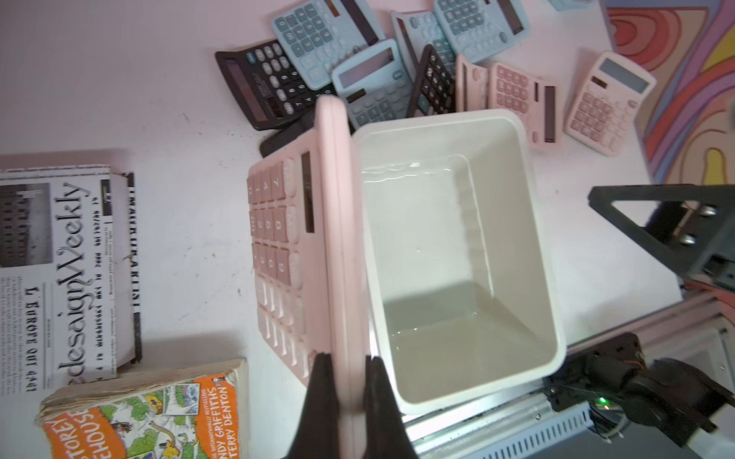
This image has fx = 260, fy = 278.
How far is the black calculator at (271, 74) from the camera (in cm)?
37.1
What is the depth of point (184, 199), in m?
0.38
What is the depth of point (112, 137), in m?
0.37
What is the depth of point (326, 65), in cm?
39.4
